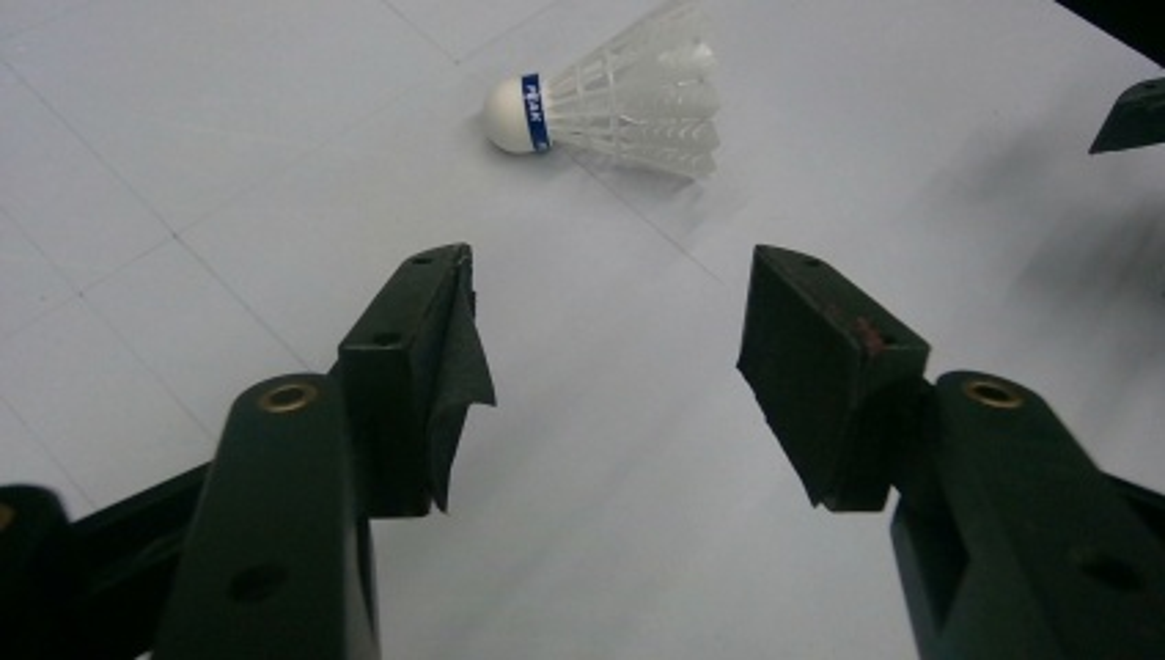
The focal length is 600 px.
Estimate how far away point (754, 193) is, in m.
0.234
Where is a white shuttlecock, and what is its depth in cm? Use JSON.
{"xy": [627, 103], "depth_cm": 19.2}
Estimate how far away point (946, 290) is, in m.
0.230
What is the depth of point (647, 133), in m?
0.196
